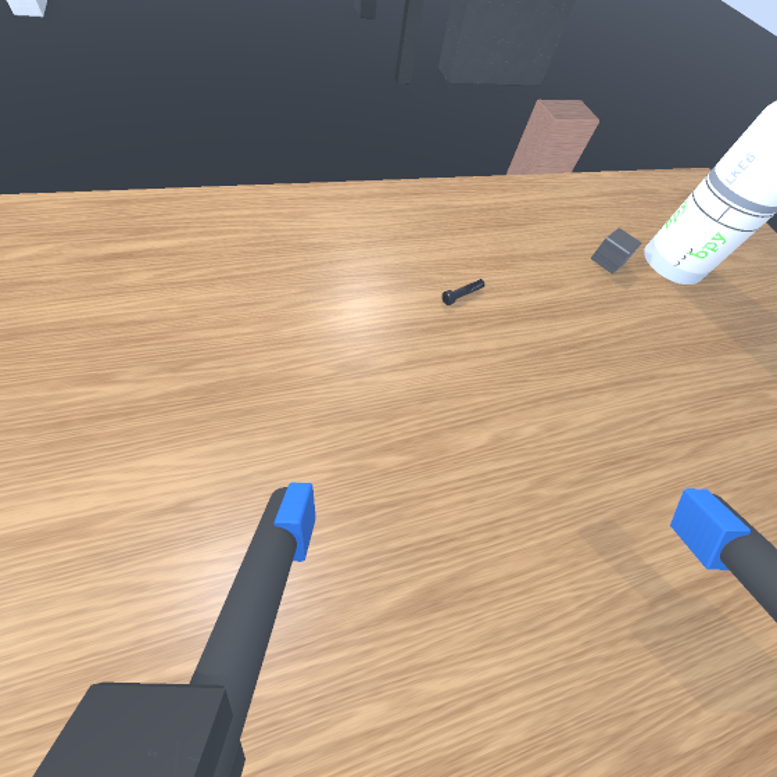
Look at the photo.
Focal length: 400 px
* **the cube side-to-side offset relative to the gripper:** right: 18 centimetres
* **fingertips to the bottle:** 39 centimetres
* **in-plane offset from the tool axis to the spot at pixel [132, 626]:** left: 16 centimetres; down: 12 centimetres
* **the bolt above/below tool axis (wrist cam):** up: 1 centimetre
